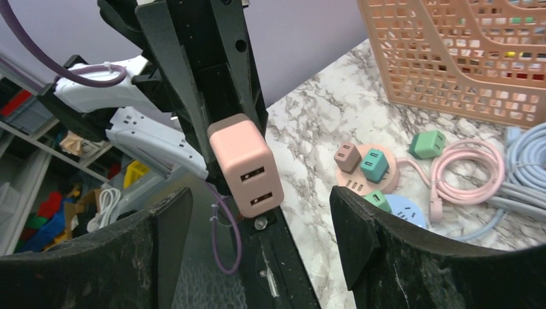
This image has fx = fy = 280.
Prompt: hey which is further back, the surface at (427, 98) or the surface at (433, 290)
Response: surface at (427, 98)

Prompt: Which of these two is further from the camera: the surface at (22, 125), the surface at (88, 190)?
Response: surface at (88, 190)

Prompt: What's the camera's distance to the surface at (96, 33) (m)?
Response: 0.583

